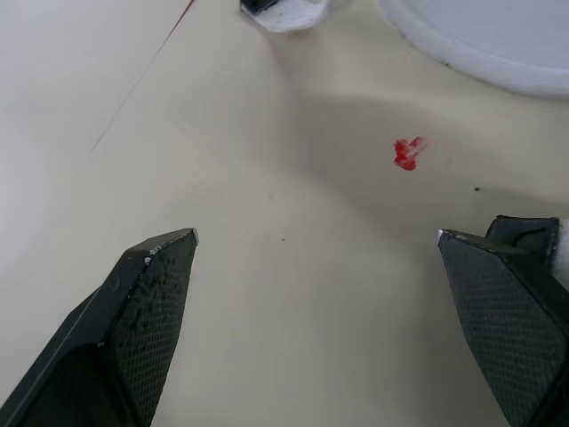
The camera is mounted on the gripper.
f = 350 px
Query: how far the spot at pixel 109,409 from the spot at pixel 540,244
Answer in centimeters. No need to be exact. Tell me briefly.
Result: ~10cm
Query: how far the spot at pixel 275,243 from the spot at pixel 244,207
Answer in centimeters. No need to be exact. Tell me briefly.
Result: ~2cm
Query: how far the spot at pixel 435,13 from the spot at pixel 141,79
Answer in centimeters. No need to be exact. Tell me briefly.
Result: ~14cm
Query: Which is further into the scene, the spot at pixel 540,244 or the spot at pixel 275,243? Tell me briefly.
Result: I'd go with the spot at pixel 275,243.
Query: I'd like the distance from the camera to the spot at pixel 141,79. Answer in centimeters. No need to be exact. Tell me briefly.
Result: The depth is 18cm.
